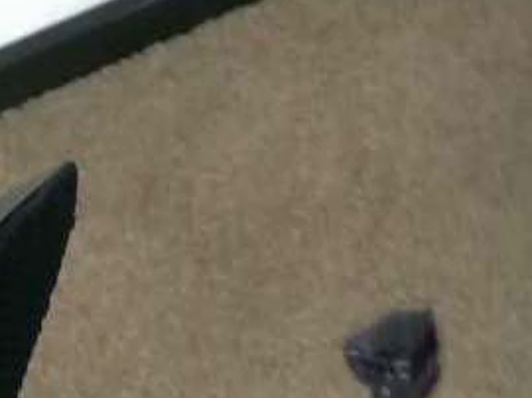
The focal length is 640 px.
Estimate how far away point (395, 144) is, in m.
0.463
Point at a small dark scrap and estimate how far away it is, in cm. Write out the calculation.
Pixel: (391, 357)
Opposite edges: (360, 379), (436, 341)
Size in the image = sqrt((436 - 360)^2 + (379 - 341)^2) = 85 px
Real size ≈ 5.4 cm
Distance = focal length * real size / size in the image = 640 * 5.4 / 85 = 40.7 cm
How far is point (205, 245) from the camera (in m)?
0.449
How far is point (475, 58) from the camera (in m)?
0.478
